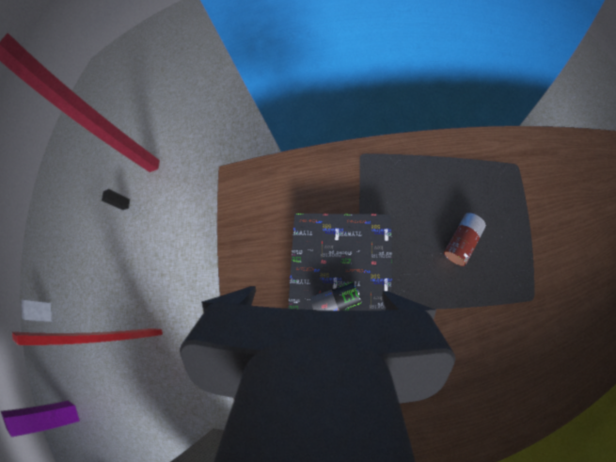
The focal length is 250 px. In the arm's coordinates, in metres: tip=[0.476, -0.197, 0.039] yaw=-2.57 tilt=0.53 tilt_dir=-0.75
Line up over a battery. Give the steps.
Battery: pixel (337, 298)
Where the gripper would land: (330, 291)
Gap right in the image: about 0.008 m
Gap up in the image: about -0.008 m
Image right, in the arm's axes = (cos(yaw), sin(yaw)) = (cos(-2.57), sin(-2.57)) = (-0.841, -0.541)
Image up, in the arm's axes = (-sin(yaw), cos(yaw)) = (0.541, -0.841)
Move = gap right * image right + gap up * image up = 0.008 * (-0.841, -0.541) + (-0.008) * (0.541, -0.841) = (-0.011, 0.002) m
New position = tip + move = (0.476, -0.197) + (-0.011, 0.002) = (0.465, -0.195) m
Length of the move = sqrt((-0.011)^2 + 0.002^2) = 0.011 m
Lined up before moving (within 0.02 m)? 0.011 < 0.02, so yes
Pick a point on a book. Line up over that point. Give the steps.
Book: pixel (340, 257)
Where the gripper would land: (330, 291)
Gap right in the image: about 0.009 m
Gap up in the image: about 0.040 m
Image right, in the arm's axes = (cos(yaw), sin(yaw)) = (cos(-2.57), sin(-2.57)) = (-0.841, -0.541)
Image up, in the arm's axes = (-sin(yaw), cos(yaw)) = (0.541, -0.841)
Move = gap right * image right + gap up * image up = 0.009 * (-0.841, -0.541) + 0.040 * (0.541, -0.841) = (0.014, -0.039) m
New position = tip + move = (0.476, -0.197) + (0.014, -0.039) = (0.490, -0.236) m
Length of the move = sqrt(0.014^2 + (-0.039)^2) = 0.041 m
Lined up before moving (within 0.02 m)? 0.041 >= 0.02, so no
